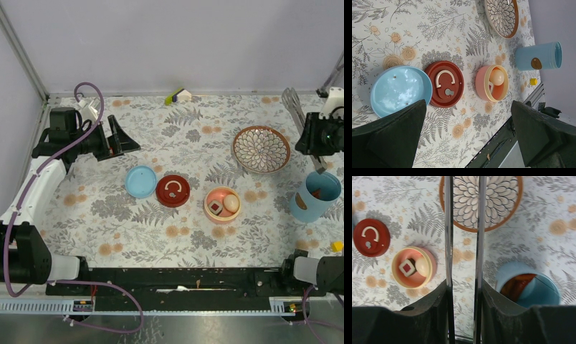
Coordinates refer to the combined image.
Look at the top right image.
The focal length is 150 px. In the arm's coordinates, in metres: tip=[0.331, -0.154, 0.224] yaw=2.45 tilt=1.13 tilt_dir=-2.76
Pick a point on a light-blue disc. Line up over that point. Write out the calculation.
Light-blue disc: pixel (400, 89)
Where the gripper would land: (395, 98)
Offset right in the picture ≈ 0.008 m
Offset up in the picture ≈ 0.018 m
Picture right, in the arm's axes = (cos(yaw), sin(yaw)) = (cos(2.45), sin(2.45)) = (-0.770, 0.638)
Picture up, in the arm's axes = (-sin(yaw), cos(yaw)) = (-0.638, -0.770)
Move = offset right · picture right + offset up · picture up = 0.008 · (-0.770, 0.638) + 0.018 · (-0.638, -0.770) = (-0.018, -0.009) m
Target = tip + move = (0.331, -0.154) + (-0.018, -0.009) = (0.313, -0.163) m
Length of the move = √((-0.018)² + (-0.009)²) = 0.02012 m
Lined up to begin with (within 0.02 m)? 0.02012 ≥ 0.02, so no
